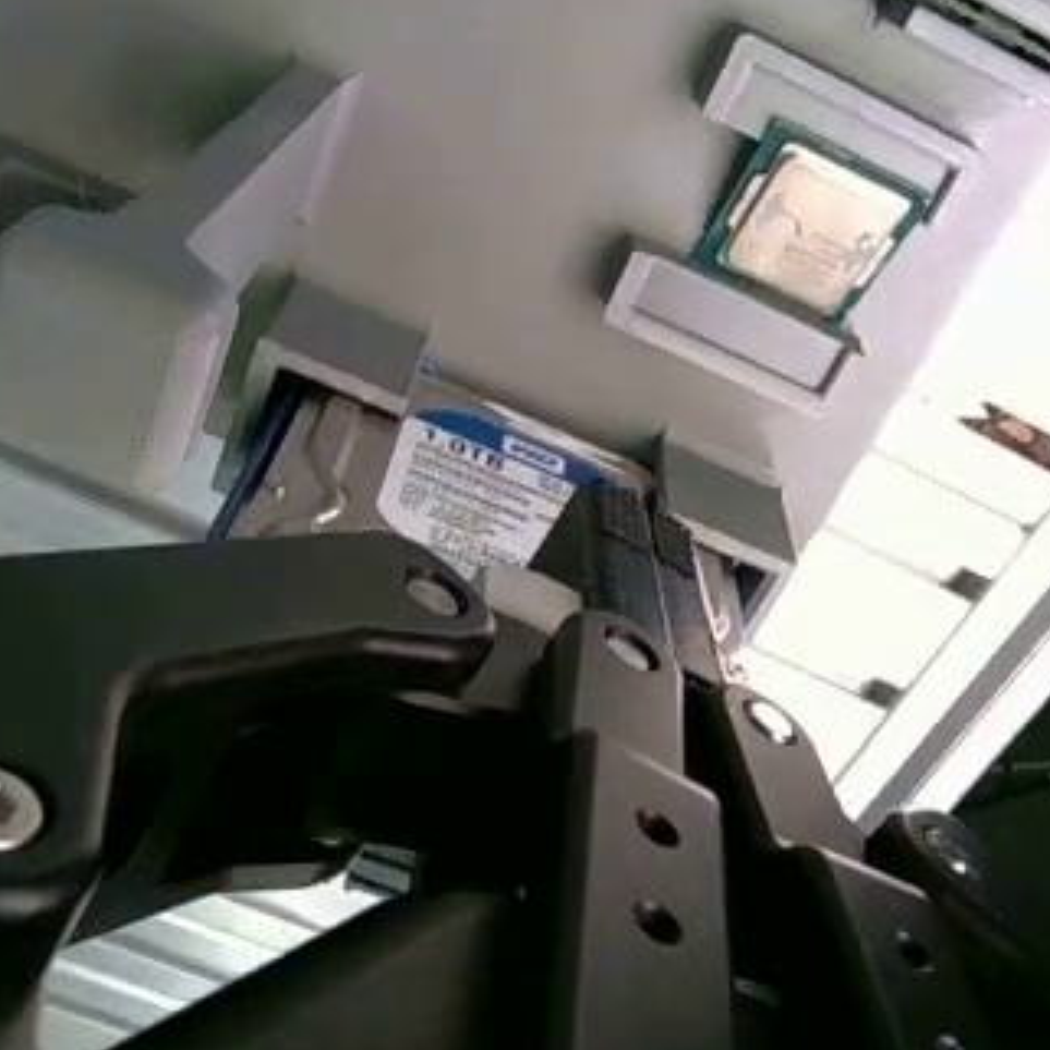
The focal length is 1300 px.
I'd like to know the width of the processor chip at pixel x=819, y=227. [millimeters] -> 34
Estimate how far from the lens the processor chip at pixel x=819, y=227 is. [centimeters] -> 27.6
